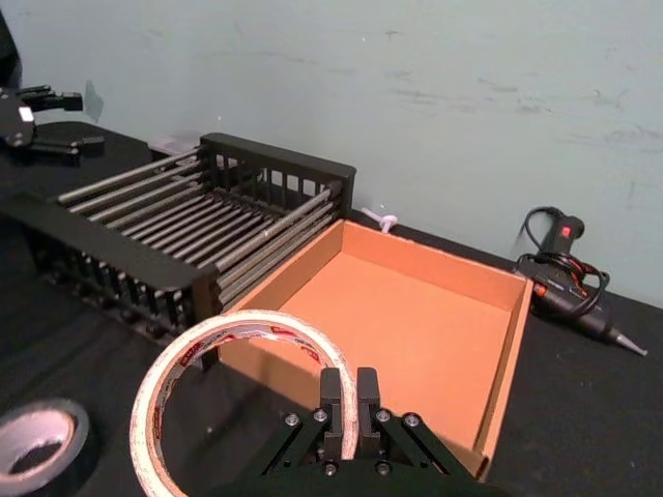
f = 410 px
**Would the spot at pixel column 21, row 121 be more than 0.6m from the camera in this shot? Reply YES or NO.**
NO

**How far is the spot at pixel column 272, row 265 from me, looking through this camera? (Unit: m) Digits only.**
0.358

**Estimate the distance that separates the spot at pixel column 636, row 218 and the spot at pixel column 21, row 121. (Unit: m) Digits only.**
0.591

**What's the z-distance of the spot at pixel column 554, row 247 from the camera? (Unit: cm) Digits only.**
39.1

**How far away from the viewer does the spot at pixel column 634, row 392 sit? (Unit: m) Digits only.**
0.312

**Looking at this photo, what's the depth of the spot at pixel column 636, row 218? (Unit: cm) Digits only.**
39.8

